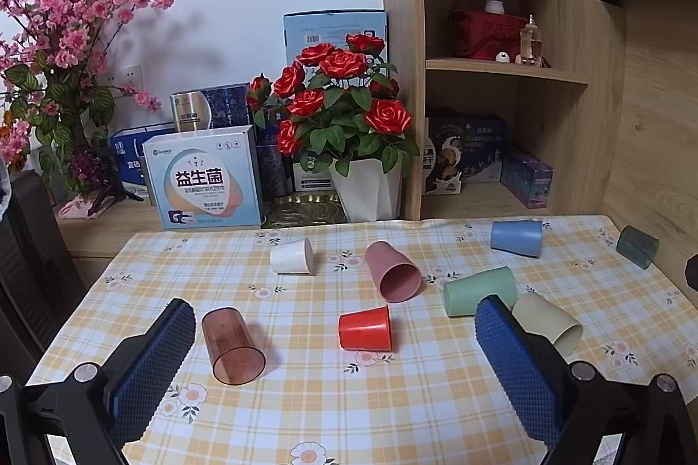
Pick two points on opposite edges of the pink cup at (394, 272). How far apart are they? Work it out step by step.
Real size ≈ 11.5 cm
Endpoints: (376, 241), (409, 298)
Size in pixels = √((409 − 376)² + (298 − 241)²) = 66 px
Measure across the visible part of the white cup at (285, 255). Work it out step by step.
Real size ≈ 7.7 cm
Endpoints: (270, 255), (312, 255)
Size in pixels = 312 − 270 = 42 px
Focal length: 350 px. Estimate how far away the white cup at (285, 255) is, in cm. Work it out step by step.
Distance = focal length × real size ÷ size in pixels = 350 × 7.7 ÷ 42 = 64.2 cm
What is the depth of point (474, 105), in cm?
99.1
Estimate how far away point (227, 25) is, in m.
0.92
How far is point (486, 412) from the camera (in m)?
0.34
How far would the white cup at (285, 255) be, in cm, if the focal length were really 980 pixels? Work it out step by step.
Distance = focal length × real size ÷ size in pixels = 980 × 7.7 ÷ 42 = 179.7 cm
